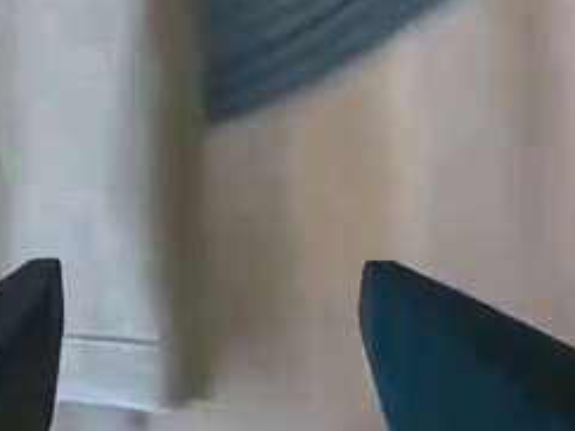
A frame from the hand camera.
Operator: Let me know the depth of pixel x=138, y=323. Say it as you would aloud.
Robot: Sixteen centimetres
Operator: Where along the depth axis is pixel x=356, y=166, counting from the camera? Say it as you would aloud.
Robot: Eighteen centimetres
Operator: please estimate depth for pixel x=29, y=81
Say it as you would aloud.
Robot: Sixteen centimetres
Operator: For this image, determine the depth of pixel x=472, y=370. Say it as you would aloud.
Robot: Eight centimetres
